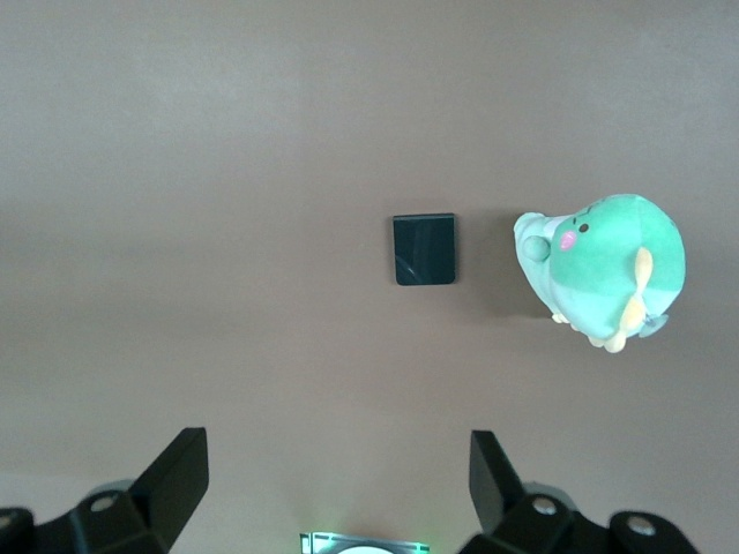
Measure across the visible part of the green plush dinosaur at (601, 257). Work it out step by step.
True size: about 12.3 cm
Edges: (591, 206), (620, 349)
Size in pixels = sqrt((620 - 591)^2 + (349 - 206)^2) = 146 px
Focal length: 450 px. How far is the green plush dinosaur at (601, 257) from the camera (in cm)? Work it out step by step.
Depth = focal length * true size / size in pixels = 450 * 12.3 / 146 = 37.9 cm
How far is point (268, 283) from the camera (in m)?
0.574
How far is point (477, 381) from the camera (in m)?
0.576
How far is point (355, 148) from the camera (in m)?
0.516
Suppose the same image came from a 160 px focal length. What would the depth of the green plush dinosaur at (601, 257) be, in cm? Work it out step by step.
Depth = focal length * true size / size in pixels = 160 * 12.3 / 146 = 13.5 cm
